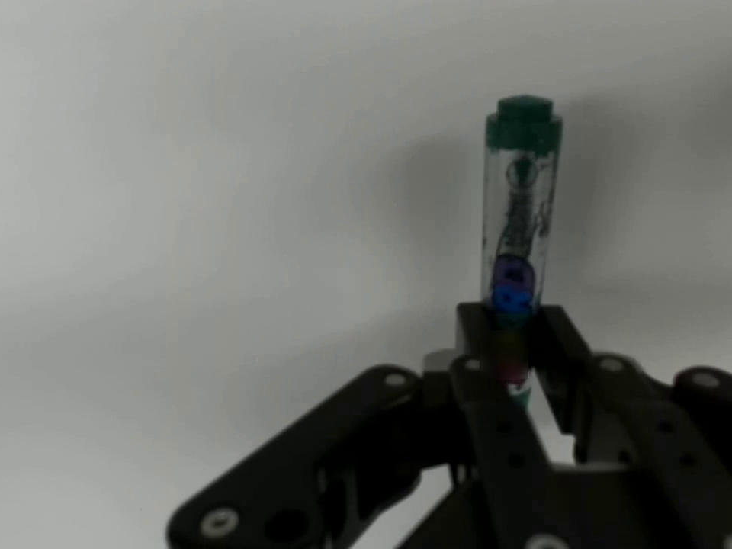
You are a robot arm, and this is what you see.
**Question:** Give the depth of the marker at (521, 191) relative to the camera. Use mm.
**Answer:** 142 mm

**Question:** Tell me the distance from the viewpoint to point (152, 277). Use mm.
**Answer:** 207 mm

**Question:** How far apart, point to point, are point (648, 62) and the marker at (521, 191) (mm)?
**Answer:** 63 mm

**Question:** ok so point (648, 62) and point (668, 490), which one is further away from the camera in this shot
**Answer:** Point (648, 62)

**Question:** Determine the distance from point (660, 209) to point (94, 76). Use mm.
**Answer:** 185 mm

**Question:** What is the depth value of point (660, 209) (mm)?
**Answer:** 176 mm

**Question:** Relative to the camera, is point (231, 412) farther off than point (94, 76)?
**Answer:** Yep

